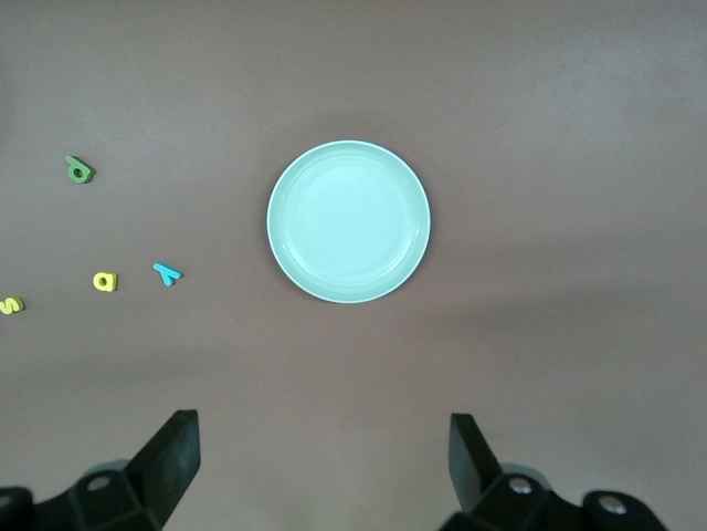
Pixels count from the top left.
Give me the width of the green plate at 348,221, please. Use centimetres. 19.9
